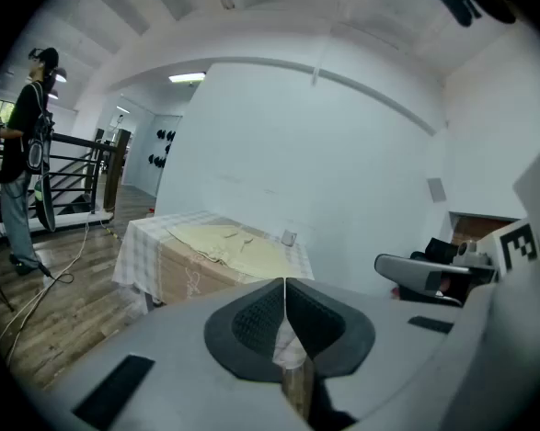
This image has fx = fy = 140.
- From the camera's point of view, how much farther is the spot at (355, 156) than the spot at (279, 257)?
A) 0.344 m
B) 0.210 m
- B) 0.210 m
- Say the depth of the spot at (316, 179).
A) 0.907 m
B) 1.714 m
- A) 0.907 m
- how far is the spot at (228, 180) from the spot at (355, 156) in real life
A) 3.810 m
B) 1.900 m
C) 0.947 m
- C) 0.947 m
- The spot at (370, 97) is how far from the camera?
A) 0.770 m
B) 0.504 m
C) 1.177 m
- A) 0.770 m
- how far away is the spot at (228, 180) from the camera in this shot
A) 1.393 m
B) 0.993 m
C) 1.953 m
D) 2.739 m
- B) 0.993 m
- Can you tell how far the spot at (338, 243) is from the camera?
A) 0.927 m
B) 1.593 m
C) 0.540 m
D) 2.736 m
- A) 0.927 m
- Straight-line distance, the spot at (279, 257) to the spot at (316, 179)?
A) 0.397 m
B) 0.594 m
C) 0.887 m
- B) 0.594 m
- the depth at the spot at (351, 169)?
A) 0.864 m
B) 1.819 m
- A) 0.864 m
